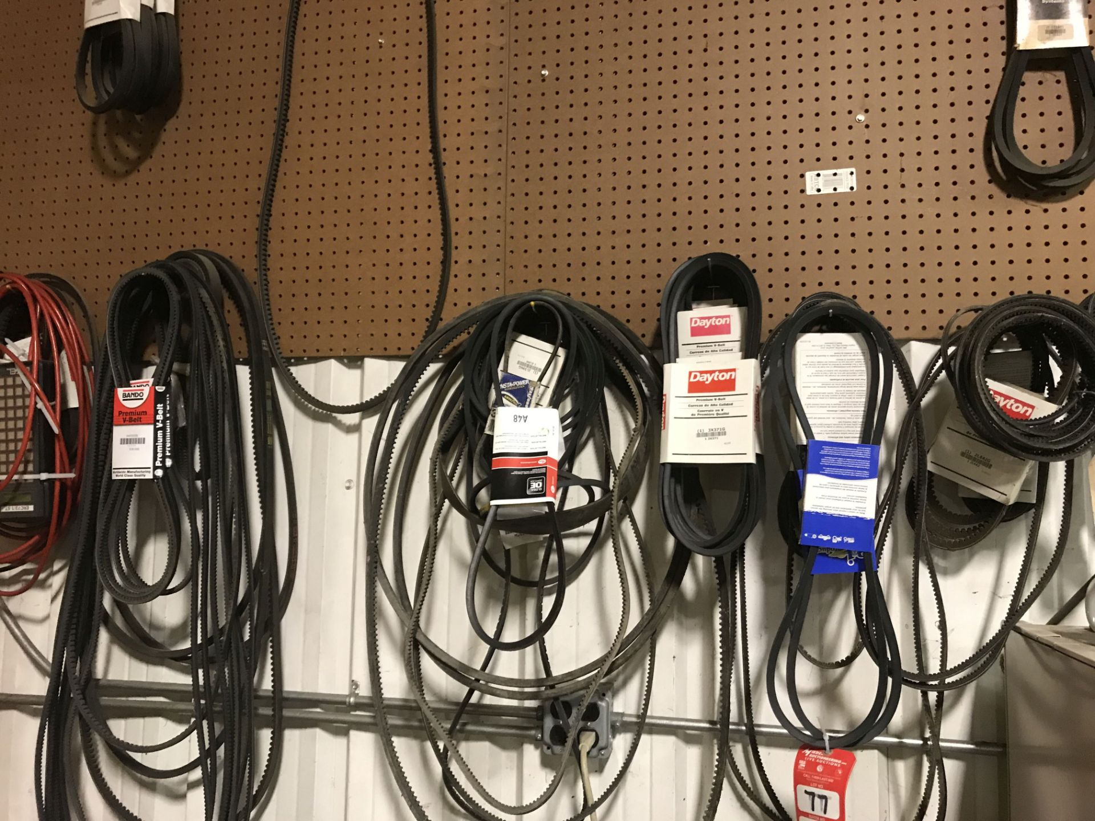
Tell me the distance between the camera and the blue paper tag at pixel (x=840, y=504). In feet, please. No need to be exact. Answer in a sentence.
That's 4 ft.
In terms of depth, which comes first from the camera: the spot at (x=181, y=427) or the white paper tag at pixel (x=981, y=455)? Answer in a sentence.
The white paper tag at pixel (x=981, y=455) is nearer.
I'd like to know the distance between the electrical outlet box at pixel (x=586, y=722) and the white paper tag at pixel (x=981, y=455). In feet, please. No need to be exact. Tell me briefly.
Roughly 2 ft.
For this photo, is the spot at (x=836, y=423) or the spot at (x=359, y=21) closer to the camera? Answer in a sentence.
That would be the spot at (x=836, y=423).
